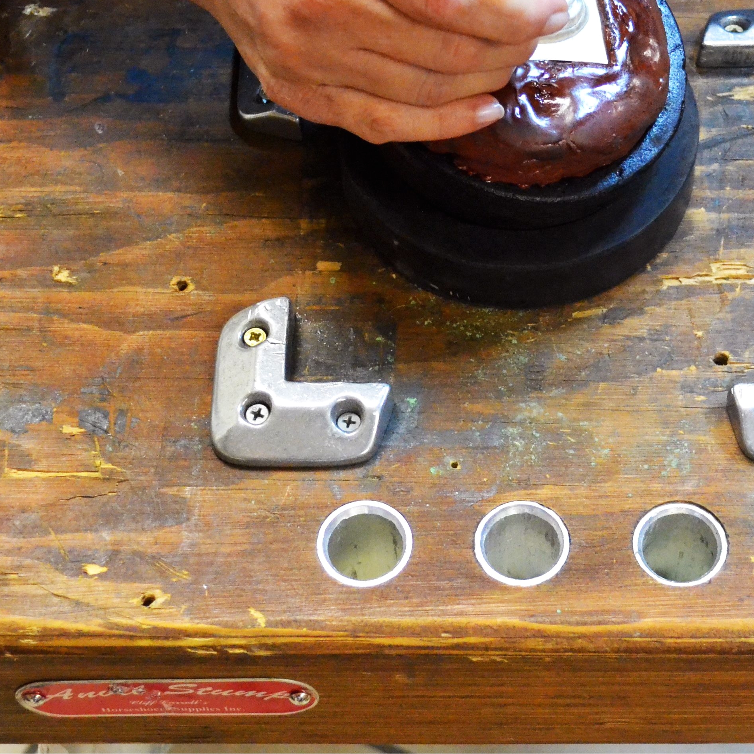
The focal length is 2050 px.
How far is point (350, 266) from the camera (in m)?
0.69
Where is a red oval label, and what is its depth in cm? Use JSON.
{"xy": [168, 695], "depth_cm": 64.8}
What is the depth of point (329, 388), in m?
0.65
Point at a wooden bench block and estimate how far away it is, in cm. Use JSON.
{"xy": [525, 414], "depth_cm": 65.7}
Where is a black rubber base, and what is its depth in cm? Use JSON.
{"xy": [533, 248], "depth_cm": 66.2}
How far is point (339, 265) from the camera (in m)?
0.69
